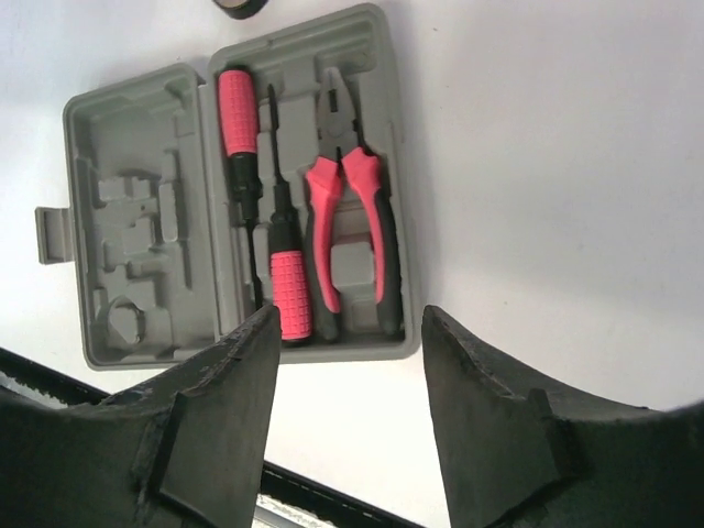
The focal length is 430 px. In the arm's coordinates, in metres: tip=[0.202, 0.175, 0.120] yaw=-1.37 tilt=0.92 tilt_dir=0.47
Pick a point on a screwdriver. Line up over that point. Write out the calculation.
Screwdriver: pixel (292, 299)
Going straight down, the gripper lands at: (405, 292)
Gap right in the image ≈ -0.070 m
Gap up in the image ≈ -0.006 m
Image right, in the arm's axes = (cos(yaw), sin(yaw)) = (cos(-1.37), sin(-1.37)) = (0.199, -0.980)
Image up, in the arm's axes = (-sin(yaw), cos(yaw)) = (0.980, 0.199)
Move = gap right · image right + gap up · image up = -0.070 · (0.199, -0.980) + (-0.006) · (0.980, 0.199) = (-0.020, 0.067) m
Goal = tip + move = (0.202, 0.175) + (-0.020, 0.067) = (0.182, 0.242) m
Length of the move = √((-0.020)² + 0.067²) = 0.070 m
Lined up before moving (within 0.02 m)? 0.070 ≥ 0.02, so no
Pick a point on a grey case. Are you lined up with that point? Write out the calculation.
Grey case: pixel (150, 237)
Going straight down, the gripper lands at: (405, 292)
Gap right in the image ≈ -0.184 m
Gap up in the image ≈ 0.032 m
Image right, in the arm's axes = (cos(yaw), sin(yaw)) = (cos(-1.37), sin(-1.37)) = (0.199, -0.980)
Image up, in the arm's axes = (-sin(yaw), cos(yaw)) = (0.980, 0.199)
Move = gap right · image right + gap up · image up = -0.184 · (0.199, -0.980) + 0.032 · (0.980, 0.199) = (-0.005, 0.187) m
Goal = tip + move = (0.202, 0.175) + (-0.005, 0.187) = (0.197, 0.362) m
Length of the move = √((-0.005)² + 0.187²) = 0.187 m
Lined up (within 0.02 m)? 0.187 ≥ 0.02, so no
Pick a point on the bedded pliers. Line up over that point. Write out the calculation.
Bedded pliers: pixel (338, 149)
Going straight down, the gripper lands at: (405, 292)
Gap right in the image ≈ -0.042 m
Gap up in the image ≈ 0.082 m
Image right, in the arm's axes = (cos(yaw), sin(yaw)) = (cos(-1.37), sin(-1.37)) = (0.199, -0.980)
Image up, in the arm's axes = (-sin(yaw), cos(yaw)) = (0.980, 0.199)
Move = gap right · image right + gap up · image up = -0.042 · (0.199, -0.980) + 0.082 · (0.980, 0.199) = (0.072, 0.057) m
Goal = tip + move = (0.202, 0.175) + (0.072, 0.057) = (0.274, 0.232) m
Length of the move = √(0.072² + 0.057²) = 0.092 m
Lined up before moving (within 0.02 m)? 0.092 ≥ 0.02, so no
